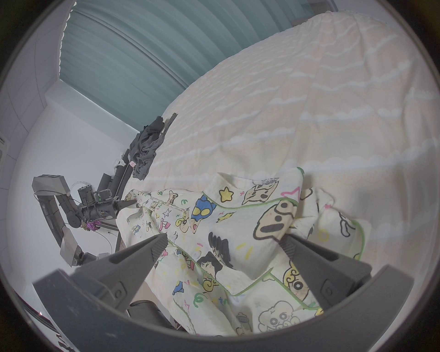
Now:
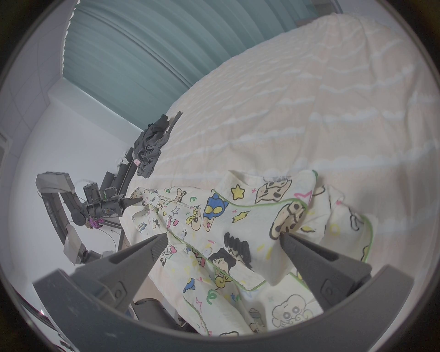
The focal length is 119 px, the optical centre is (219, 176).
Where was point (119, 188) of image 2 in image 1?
[116, 190]
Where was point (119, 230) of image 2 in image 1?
[117, 232]
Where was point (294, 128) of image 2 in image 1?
[285, 129]
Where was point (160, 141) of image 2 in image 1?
[155, 143]
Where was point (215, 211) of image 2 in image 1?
[203, 213]
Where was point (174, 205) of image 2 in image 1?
[166, 207]
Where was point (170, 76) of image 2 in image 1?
[166, 77]
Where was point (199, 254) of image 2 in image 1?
[189, 257]
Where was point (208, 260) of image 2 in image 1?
[197, 263]
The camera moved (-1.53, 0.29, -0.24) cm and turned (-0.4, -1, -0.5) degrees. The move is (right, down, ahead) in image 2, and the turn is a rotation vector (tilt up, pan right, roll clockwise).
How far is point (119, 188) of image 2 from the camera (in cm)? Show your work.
Same point in image 1: (116, 190)
Lens distortion: too large to triangulate
Estimated depth ≈ 181.7 cm
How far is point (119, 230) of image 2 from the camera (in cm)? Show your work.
Same point in image 1: (117, 232)
Lens distortion: too large to triangulate
Estimated depth ≈ 189.8 cm
